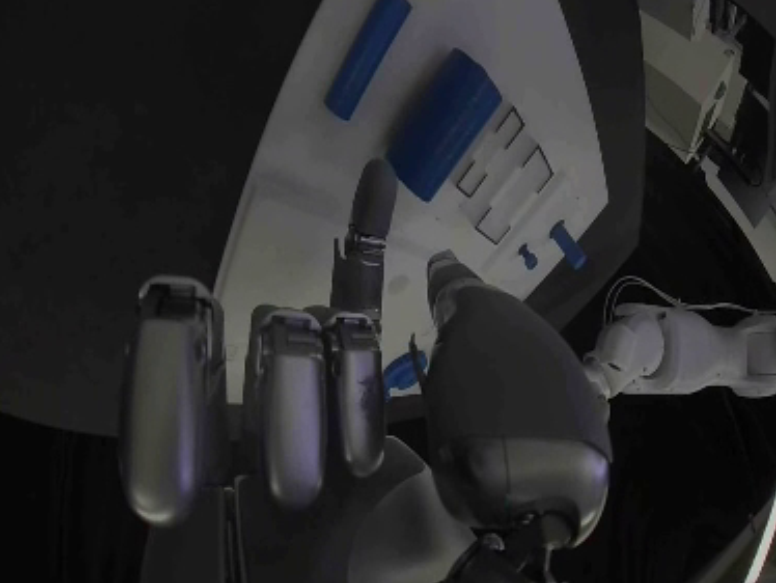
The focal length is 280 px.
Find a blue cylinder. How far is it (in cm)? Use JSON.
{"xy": [461, 98], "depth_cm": 11.6}
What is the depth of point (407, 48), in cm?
11.9
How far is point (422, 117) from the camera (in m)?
0.13
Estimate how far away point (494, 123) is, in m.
0.16
